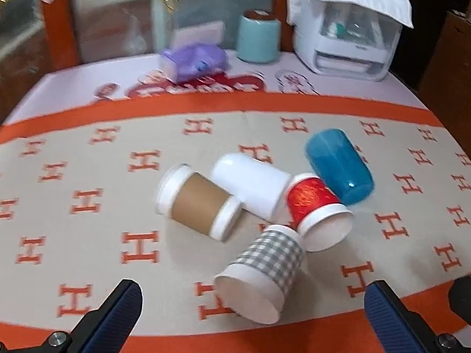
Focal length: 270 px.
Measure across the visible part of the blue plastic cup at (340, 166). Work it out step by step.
Physical size ≈ 11.7 cm
Edge pixels: (315, 133), (365, 199)
Size in pixels = √((365 − 315)² + (199 − 133)²) = 83 px
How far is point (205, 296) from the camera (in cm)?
27.5
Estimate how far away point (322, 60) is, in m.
0.585
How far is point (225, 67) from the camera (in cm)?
56.9
